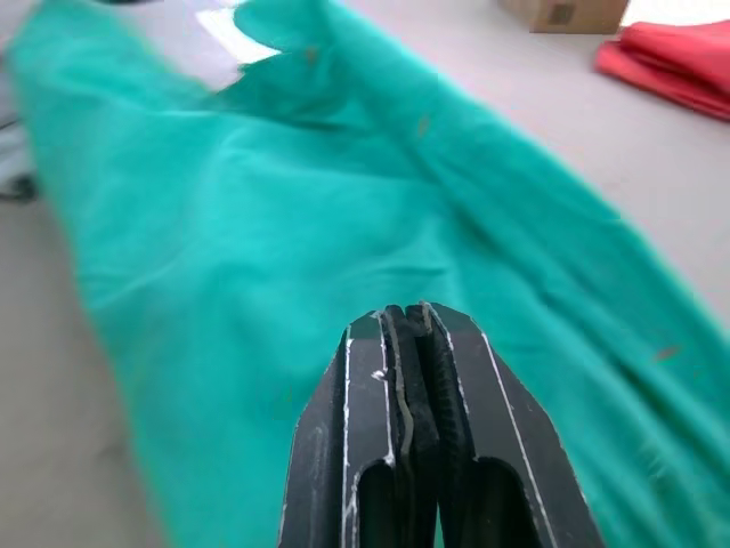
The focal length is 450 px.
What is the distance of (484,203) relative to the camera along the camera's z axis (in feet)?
0.674

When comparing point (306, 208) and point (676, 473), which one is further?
point (306, 208)

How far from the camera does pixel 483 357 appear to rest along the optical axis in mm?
71

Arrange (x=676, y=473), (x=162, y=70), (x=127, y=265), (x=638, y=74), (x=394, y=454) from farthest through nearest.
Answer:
1. (x=638, y=74)
2. (x=162, y=70)
3. (x=127, y=265)
4. (x=676, y=473)
5. (x=394, y=454)

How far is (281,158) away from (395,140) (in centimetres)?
6.1

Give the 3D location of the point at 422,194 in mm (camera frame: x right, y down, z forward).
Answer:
(27, -36, 212)

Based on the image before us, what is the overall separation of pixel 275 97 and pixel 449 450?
0.242m

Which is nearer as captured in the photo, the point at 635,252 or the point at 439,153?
the point at 635,252

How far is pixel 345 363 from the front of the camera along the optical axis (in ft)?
0.237

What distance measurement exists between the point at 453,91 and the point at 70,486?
8.74 inches

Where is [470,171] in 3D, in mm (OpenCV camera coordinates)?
(50, -47, 212)

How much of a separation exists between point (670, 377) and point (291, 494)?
148 mm

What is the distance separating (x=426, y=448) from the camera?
0.062 meters

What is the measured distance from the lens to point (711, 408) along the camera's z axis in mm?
148

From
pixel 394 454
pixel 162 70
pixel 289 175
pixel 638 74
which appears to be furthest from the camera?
pixel 638 74

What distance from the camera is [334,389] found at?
68 mm

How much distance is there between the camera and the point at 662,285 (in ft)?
0.537

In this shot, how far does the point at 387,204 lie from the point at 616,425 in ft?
0.406

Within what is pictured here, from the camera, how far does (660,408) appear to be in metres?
0.147

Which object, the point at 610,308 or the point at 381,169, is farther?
the point at 381,169

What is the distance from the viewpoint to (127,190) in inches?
7.30

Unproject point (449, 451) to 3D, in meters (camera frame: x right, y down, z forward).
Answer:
(0.012, 0.025, 0.062)

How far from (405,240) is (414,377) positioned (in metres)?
0.122
